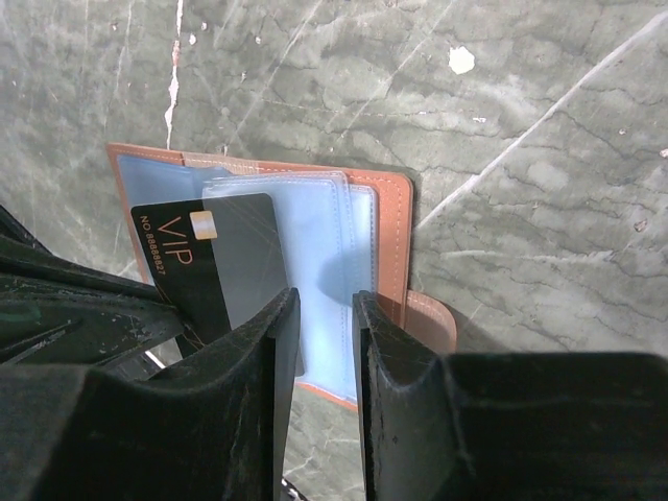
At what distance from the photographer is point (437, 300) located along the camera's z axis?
0.141m

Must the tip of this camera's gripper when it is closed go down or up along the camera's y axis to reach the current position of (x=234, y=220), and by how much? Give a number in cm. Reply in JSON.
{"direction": "up", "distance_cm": 2.7}

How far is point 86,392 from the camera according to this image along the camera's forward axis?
0.034 metres

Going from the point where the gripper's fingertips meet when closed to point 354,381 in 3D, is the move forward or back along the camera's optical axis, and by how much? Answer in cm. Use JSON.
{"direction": "forward", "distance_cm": 2.0}

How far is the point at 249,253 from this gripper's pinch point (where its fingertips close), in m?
0.038

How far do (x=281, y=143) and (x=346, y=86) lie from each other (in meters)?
0.036

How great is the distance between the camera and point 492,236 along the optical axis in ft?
0.406

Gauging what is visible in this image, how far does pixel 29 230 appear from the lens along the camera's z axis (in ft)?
1.043

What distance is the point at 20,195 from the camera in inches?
12.12

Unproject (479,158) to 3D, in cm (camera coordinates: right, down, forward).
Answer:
(4.0, -2.6, 11.9)

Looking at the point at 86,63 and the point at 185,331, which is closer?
the point at 185,331

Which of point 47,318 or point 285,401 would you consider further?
point 47,318

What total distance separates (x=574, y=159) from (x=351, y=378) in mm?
115

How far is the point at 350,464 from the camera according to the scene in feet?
0.635

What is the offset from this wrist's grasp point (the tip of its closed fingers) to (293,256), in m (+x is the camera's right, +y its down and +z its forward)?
(-0.016, -0.013, 0.011)

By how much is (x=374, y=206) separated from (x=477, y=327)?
53 mm

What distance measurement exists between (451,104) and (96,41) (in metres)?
0.183

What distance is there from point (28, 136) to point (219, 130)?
7.32 inches

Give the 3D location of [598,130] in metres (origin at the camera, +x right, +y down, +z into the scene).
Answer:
(0.064, -0.029, 0.101)

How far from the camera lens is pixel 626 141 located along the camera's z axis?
0.099 m

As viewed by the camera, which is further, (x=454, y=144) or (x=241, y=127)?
(x=241, y=127)

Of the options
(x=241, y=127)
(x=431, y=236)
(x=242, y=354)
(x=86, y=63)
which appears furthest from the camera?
(x=86, y=63)

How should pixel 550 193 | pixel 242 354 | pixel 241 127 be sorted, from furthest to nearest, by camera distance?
pixel 241 127
pixel 550 193
pixel 242 354

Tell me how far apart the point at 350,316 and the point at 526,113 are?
0.301 feet

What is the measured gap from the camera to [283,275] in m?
0.166

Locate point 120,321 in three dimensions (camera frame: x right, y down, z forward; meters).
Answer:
(-0.084, 0.028, 0.155)

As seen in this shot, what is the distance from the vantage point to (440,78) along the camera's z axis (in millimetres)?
118
